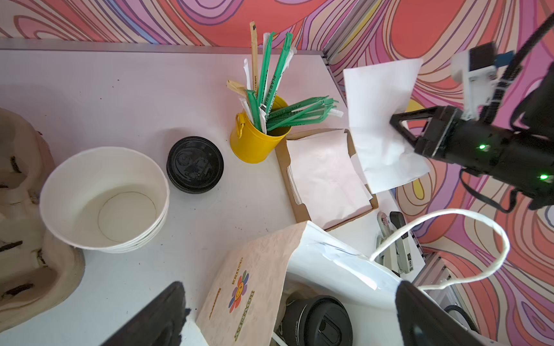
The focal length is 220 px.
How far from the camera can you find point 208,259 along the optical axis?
1.241ft

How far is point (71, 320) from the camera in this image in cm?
29.0

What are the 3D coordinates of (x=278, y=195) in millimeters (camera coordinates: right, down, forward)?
(5, 47, 480)

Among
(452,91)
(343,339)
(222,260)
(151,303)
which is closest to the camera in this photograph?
(151,303)

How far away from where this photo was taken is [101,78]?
40.4 centimetres

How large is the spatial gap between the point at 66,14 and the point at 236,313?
520mm

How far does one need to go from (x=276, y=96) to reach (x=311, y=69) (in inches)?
12.93

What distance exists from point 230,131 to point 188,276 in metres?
0.273

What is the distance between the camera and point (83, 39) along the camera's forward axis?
1.397ft

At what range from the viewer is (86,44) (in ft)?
1.386

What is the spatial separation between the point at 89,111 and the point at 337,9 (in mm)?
669

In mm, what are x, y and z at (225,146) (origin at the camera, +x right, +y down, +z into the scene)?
(-108, -52, 463)

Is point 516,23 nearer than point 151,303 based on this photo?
No

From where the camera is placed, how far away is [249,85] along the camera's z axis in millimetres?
356

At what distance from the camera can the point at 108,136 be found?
37.7 centimetres

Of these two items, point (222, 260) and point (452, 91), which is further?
point (452, 91)

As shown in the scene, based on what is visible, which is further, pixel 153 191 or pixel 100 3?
pixel 100 3

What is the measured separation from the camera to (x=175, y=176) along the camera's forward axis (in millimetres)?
367

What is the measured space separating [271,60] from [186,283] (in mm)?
546

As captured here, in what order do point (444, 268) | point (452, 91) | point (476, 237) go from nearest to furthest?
point (452, 91)
point (476, 237)
point (444, 268)

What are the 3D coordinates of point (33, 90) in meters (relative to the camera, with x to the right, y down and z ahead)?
(-0.374, -0.120, 0.356)

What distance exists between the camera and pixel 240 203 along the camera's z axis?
436mm

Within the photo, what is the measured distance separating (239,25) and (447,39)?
0.511 metres
